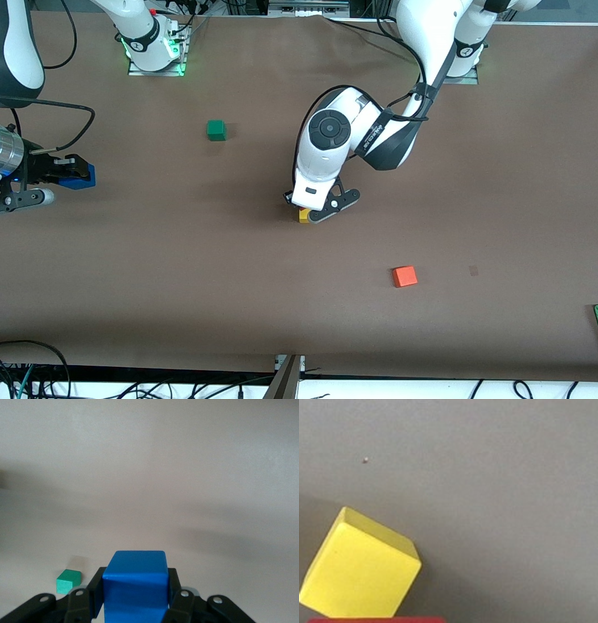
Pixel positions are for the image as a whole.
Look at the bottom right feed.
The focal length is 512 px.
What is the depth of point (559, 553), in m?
0.33
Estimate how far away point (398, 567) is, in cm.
27.3
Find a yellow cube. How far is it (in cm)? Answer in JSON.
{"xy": [359, 565], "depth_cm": 27.0}
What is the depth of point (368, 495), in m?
0.31
